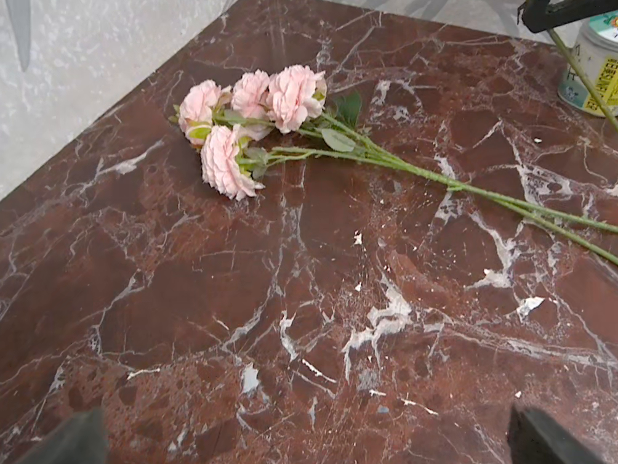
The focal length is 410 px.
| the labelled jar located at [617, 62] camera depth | 432 millimetres |
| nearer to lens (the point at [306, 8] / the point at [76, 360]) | the point at [76, 360] |
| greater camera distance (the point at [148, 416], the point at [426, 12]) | the point at [426, 12] |
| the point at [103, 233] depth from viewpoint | 442 millimetres |
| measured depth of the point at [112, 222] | 450 millimetres |
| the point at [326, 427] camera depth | 324 millimetres |
